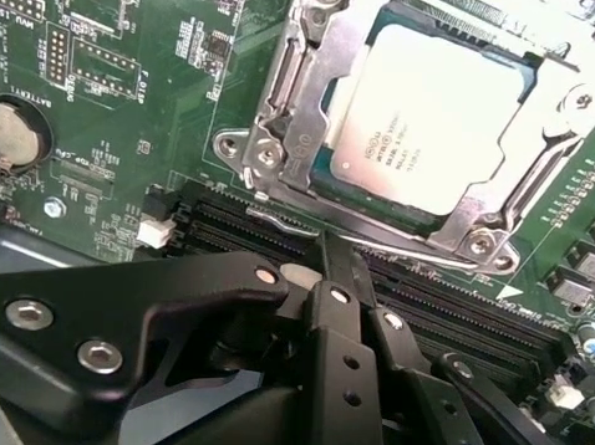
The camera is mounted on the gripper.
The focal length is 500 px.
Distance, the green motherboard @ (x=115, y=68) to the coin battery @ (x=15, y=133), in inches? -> ~1.6 in
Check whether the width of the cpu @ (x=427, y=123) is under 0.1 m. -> yes
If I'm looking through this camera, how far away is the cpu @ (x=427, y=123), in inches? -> ~5.2 in
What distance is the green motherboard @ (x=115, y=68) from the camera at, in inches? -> ~5.7 in
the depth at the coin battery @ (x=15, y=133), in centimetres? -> ~15.4 cm
